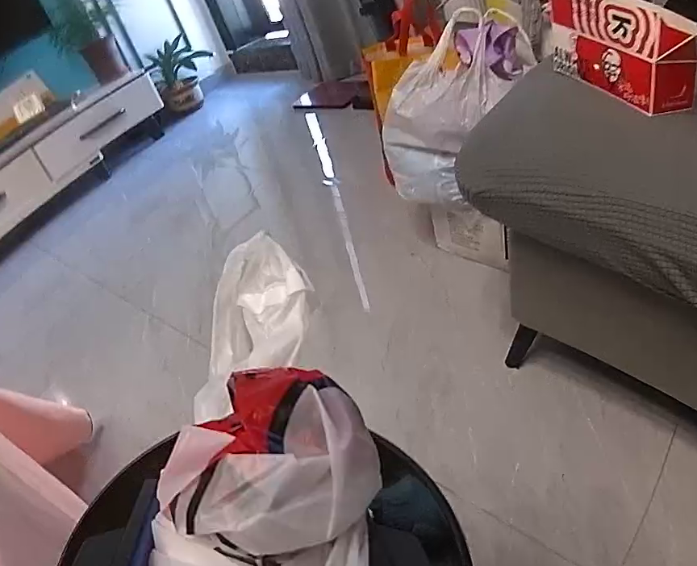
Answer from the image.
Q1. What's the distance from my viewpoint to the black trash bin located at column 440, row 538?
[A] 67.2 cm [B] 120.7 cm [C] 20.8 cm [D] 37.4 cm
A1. [C]

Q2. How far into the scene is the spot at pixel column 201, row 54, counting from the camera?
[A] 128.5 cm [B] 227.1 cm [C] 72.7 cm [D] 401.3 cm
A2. [B]

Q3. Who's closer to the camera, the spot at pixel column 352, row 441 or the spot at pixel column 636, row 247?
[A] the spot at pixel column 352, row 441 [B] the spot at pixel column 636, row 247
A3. [A]

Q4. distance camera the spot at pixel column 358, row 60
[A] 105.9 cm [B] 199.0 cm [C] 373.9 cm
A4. [B]

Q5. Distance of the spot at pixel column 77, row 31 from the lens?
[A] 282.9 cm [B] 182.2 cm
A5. [B]

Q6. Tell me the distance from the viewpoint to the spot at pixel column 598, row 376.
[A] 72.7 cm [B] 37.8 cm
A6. [A]

